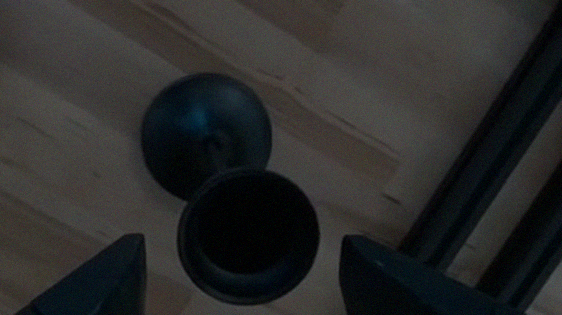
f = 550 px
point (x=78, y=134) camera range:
27.5 cm
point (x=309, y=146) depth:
30.5 cm
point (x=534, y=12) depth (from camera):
31.9 cm
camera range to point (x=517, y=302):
33.3 cm
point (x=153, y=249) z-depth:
29.6 cm
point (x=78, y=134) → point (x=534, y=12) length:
25.7 cm
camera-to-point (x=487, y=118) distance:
32.4 cm
